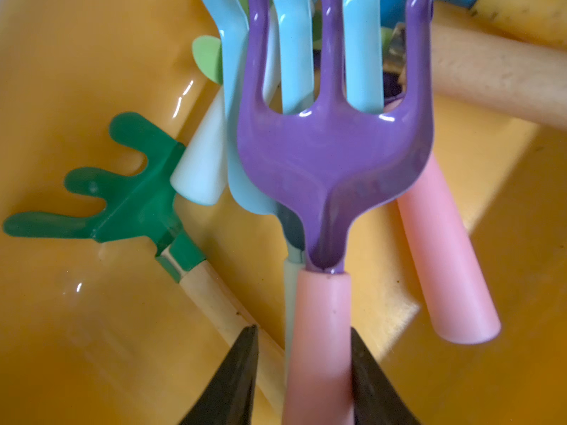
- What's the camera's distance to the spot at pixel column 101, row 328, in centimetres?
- About 15.3 centimetres from the camera.
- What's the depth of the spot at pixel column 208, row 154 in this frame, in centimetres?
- Estimated at 11.5 centimetres.
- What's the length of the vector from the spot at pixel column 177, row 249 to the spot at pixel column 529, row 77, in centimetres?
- About 16.9 centimetres.
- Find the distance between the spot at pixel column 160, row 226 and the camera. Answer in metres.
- Roughly 0.133 metres.
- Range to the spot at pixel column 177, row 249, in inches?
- The spot at pixel column 177, row 249 sits about 5.0 inches away.
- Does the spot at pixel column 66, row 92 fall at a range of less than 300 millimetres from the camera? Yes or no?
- Yes.
